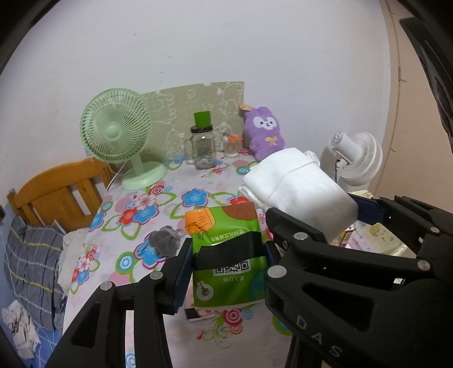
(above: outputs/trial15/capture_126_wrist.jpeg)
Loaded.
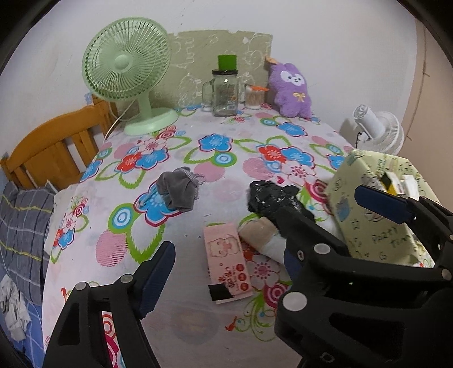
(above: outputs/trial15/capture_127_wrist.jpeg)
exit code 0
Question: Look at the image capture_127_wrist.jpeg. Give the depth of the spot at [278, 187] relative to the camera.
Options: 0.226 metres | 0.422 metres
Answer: 0.226 metres

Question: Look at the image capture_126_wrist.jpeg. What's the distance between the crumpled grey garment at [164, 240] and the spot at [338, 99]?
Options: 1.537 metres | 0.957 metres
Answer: 0.957 metres

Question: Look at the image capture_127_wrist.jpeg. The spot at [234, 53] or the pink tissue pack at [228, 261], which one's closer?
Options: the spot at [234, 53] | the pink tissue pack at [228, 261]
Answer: the pink tissue pack at [228, 261]

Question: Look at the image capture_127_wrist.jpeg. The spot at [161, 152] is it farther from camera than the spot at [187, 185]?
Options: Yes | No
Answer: Yes

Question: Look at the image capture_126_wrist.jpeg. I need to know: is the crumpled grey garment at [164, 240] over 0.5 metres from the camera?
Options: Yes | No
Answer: No

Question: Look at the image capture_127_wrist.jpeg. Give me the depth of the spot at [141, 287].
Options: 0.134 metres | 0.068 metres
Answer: 0.068 metres

